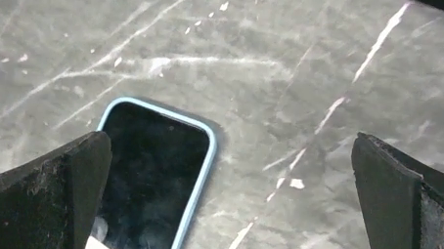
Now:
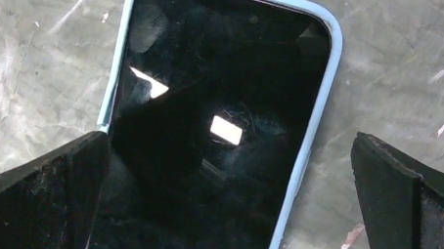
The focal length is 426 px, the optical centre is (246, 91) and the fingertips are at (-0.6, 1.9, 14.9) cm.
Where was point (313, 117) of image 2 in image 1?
[197, 185]
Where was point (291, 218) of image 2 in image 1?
out of view
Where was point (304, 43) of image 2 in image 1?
[196, 142]
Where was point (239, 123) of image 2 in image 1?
[157, 184]
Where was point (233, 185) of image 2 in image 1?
[148, 223]
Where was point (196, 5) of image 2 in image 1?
[142, 119]
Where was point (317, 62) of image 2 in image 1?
[202, 153]
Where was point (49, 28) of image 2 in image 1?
[52, 127]
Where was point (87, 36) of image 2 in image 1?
[75, 133]
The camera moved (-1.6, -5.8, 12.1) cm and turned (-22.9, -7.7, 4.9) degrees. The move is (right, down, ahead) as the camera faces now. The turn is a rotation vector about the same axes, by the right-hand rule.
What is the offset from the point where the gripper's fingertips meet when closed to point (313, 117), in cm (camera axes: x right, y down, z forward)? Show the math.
In image 1: (197, 185)
Lens distortion: small
Without the rotation = (197, 185) rotated by (22.9, 7.7, -4.9) degrees = (256, 14)
Shift in y = 14 − 117 = -103 px
Pixels from centre = 14 − 91 = -77 px
Depth = (focal length × move down − pixels from centre × move ahead) / shift = (426 × (-5.8) − (-77) × 12.1) / (-103) = (-2470.8 − (-931.7)) / (-103) = -1539.1 / (-103) = 14.9 cm
Right of the camera = (x − centre x) × depth / focal length = (313 − 246) × 14.9 / 426 = 2.3 cm
Down from the camera = (y − centre y) × depth / focal length = (117 − 91) × 14.9 / 426 = 0.9 cm
Offset = (right, down, depth) − fingertips = (2.3, 0.9, 14.9) − (-0.6, 1.9, 14.9) = (2.9, -1.0, 0.0) cm
Would closing now pinch that exact spot? maybe
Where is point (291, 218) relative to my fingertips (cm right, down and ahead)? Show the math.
In image 1: out of view, so can't triangulate
Estimated depth ≈ 16.4 cm
Right of the camera = (x − centre x) × depth / focal length = (291 − 246) × 16.4 / 426 = 1.7 cm
Down from the camera = (y − centre y) × depth / focal length = (218 − 91) × 16.4 / 426 = 4.9 cm
Offset = (right, down, depth) − fingertips = (1.7, 4.9, 16.4) − (-0.6, 1.9, 14.9) = (2.3, 3.0, 1.5) cm
Would closing now pinch that exact spot? no
